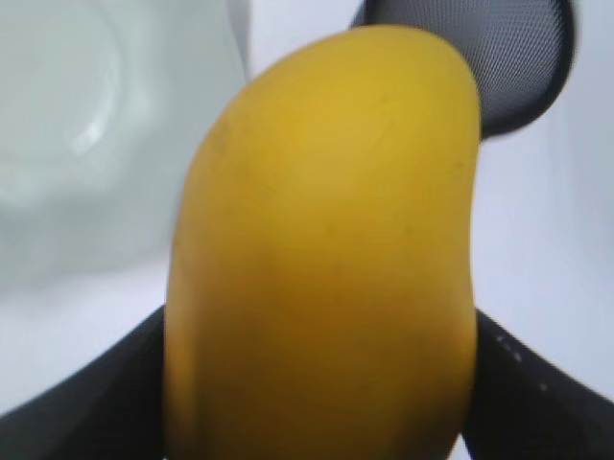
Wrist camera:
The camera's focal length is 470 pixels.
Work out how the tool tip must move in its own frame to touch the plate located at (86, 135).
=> It's 10.4 cm left, 3.1 cm up and 11.6 cm forward in the gripper's frame.
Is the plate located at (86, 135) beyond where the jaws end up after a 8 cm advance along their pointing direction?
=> yes
